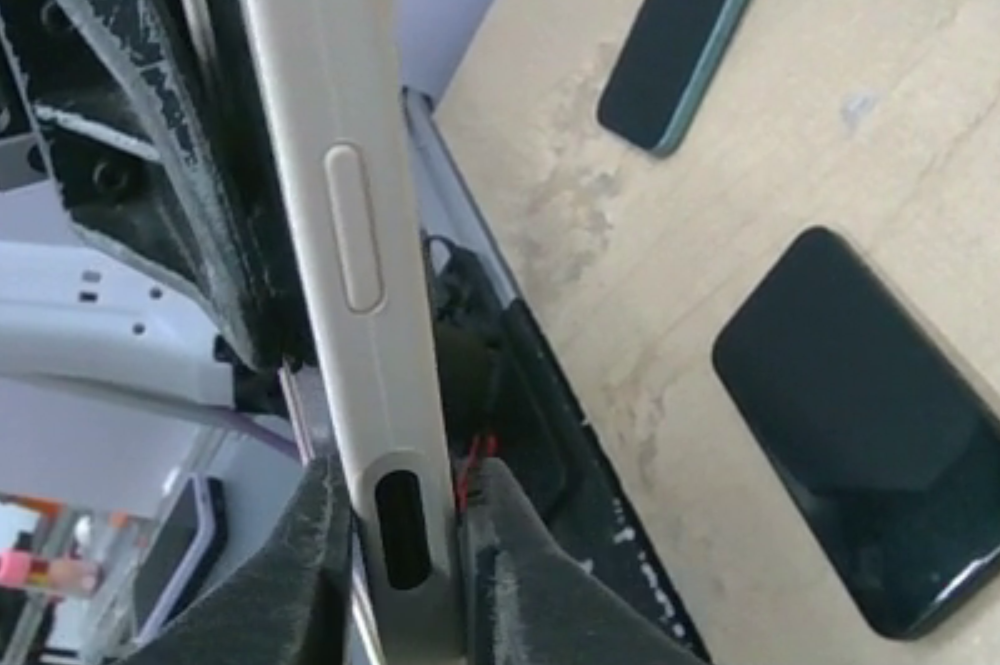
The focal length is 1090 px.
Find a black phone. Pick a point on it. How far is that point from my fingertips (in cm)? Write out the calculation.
Where the fingertips would meet: at (416, 476), depth ~ 15.0 cm
Black phone: at (911, 478), depth ~ 34.1 cm
Ahead = object depth - fingertip depth = 34.1 - 15.0 = 19.1 cm
Right of the fingertips ~ 15.4 cm
Down from the fingertips ~ 2.0 cm
Straight-line distance = sqrt(ahead**2 + right**2 + down**2) = sqrt(19.1**2 + 15.4**2 + 2.0**2) = 24.6 cm
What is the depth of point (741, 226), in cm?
44.7
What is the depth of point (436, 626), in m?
0.126
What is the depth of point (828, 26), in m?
0.429
